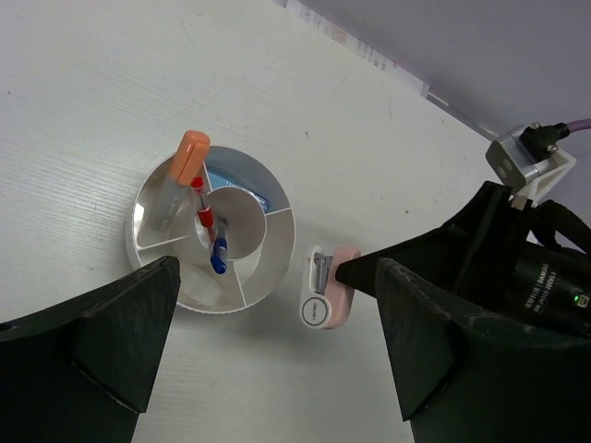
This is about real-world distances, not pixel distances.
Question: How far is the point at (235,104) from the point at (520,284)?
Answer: As the crow flies, the point at (235,104) to the point at (520,284) is 35.6 cm.

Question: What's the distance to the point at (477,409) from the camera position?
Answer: From the viewpoint of this photo, the point at (477,409) is 6.9 cm away.

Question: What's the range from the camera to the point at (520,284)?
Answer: The camera is separated from the point at (520,284) by 21.9 cm.

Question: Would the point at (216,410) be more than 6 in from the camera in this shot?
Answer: Yes

